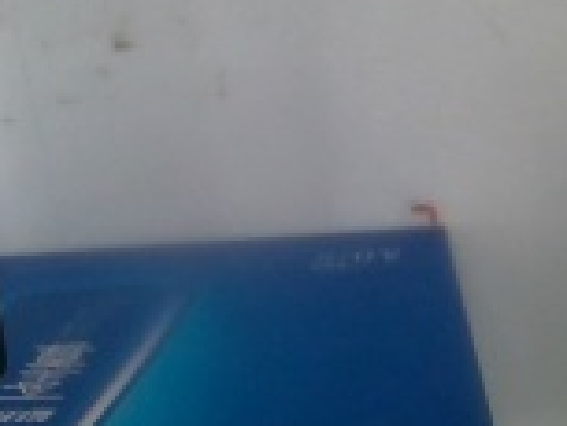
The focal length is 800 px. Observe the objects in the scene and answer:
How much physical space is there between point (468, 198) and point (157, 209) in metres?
0.126

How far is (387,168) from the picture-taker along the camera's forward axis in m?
0.317

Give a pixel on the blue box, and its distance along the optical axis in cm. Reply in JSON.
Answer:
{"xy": [246, 372], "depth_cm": 22.5}

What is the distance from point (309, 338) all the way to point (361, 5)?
12.9 cm

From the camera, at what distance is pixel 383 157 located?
0.315 meters

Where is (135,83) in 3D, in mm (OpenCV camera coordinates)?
(-58, -51, 314)

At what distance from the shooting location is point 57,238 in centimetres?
33.9

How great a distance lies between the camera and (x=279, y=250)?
1.036ft

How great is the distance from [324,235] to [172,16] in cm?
10.5

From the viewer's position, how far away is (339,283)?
0.912 feet

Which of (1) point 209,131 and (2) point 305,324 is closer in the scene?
(2) point 305,324

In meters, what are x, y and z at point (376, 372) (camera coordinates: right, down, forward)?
(0.025, 0.043, 0.219)

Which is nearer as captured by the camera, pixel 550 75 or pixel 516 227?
pixel 550 75

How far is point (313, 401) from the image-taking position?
0.208 m

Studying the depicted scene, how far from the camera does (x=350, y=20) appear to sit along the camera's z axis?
11.74 inches

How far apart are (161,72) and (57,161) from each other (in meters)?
0.058

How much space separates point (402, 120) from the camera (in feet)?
1.016

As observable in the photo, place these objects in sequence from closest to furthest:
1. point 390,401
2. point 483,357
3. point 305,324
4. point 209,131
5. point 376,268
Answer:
point 390,401 → point 305,324 → point 376,268 → point 209,131 → point 483,357
